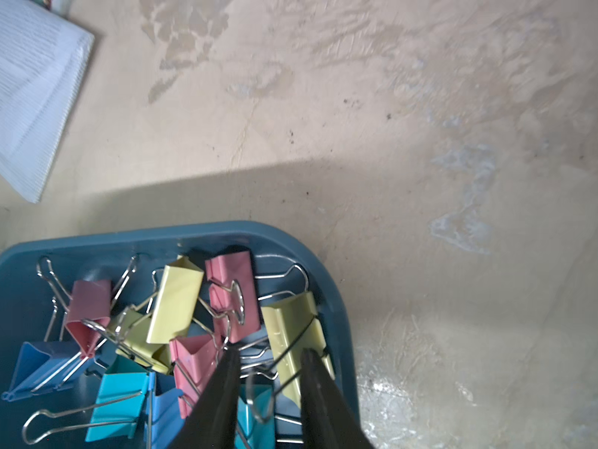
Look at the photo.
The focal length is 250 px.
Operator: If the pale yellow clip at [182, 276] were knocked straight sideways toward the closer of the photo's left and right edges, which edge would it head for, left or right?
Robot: Left.
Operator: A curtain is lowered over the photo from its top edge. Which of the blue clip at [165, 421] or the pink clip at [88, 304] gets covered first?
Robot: The pink clip.
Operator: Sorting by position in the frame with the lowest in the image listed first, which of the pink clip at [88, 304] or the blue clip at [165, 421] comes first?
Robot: The blue clip.
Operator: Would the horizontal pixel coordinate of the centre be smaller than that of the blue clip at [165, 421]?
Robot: No.
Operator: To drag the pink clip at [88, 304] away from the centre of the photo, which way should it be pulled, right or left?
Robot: Left.
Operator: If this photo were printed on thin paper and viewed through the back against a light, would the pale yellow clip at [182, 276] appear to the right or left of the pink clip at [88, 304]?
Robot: Left.
